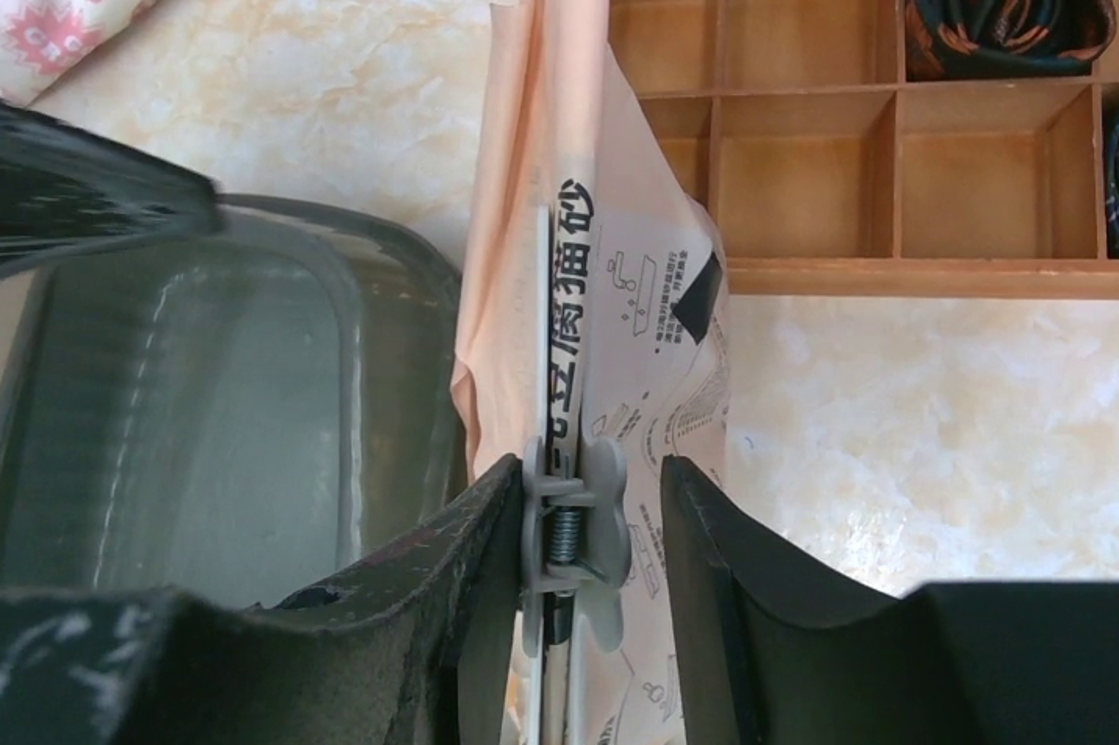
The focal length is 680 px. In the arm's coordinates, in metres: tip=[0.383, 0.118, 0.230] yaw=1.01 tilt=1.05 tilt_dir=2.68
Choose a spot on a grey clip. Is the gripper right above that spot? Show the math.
Grey clip: pixel (593, 577)
Going straight down, the gripper lands at: (596, 472)
Offset right in the picture ≈ 0.000 m
Offset up in the picture ≈ -0.022 m
Picture right, in the arm's axes = (cos(yaw), sin(yaw)) = (cos(1.01), sin(1.01)) = (0.532, 0.847)
Picture up, in the arm's axes = (-sin(yaw), cos(yaw)) = (-0.847, 0.532)
Move = offset right * picture right + offset up * picture up = 0.000 * (0.532, 0.847) + (-0.022) * (-0.847, 0.532) = (0.019, -0.012) m
New position = tip + move = (0.383, 0.118) + (0.019, -0.012) = (0.402, 0.106) m
Distance to move = sqrt(0.019^2 + (-0.012)^2) = 0.022 m
Lined up (within 0.02 m)? 0.022 >= 0.02, so no
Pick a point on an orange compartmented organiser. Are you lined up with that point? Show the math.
Orange compartmented organiser: pixel (883, 186)
Going straight down, the gripper lands at: (596, 472)
Offset right in the picture ≈ 0.108 m
Offset up in the picture ≈ 0.146 m
Picture right, in the arm's axes = (cos(yaw), sin(yaw)) = (cos(1.01), sin(1.01)) = (0.532, 0.847)
Picture up, in the arm's axes = (-sin(yaw), cos(yaw)) = (-0.847, 0.532)
Move = offset right * picture right + offset up * picture up = 0.108 * (0.532, 0.847) + 0.146 * (-0.847, 0.532) = (-0.066, 0.169) m
New position = tip + move = (0.383, 0.118) + (-0.066, 0.169) = (0.317, 0.287) m
Distance to move = sqrt((-0.066)^2 + 0.169^2) = 0.181 m
Lined up (within 0.02 m)? 0.181 >= 0.02, so no
